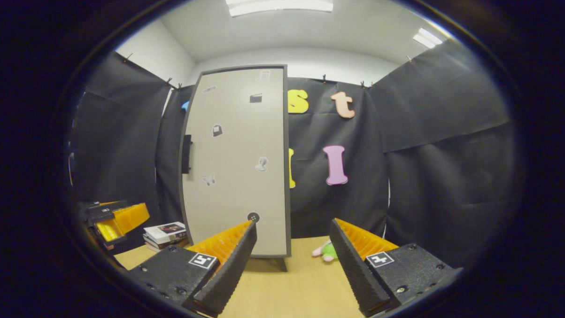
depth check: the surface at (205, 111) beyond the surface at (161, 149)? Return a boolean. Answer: False
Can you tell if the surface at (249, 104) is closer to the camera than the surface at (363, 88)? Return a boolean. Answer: True
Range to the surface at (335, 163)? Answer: Maybe 40.3 inches.
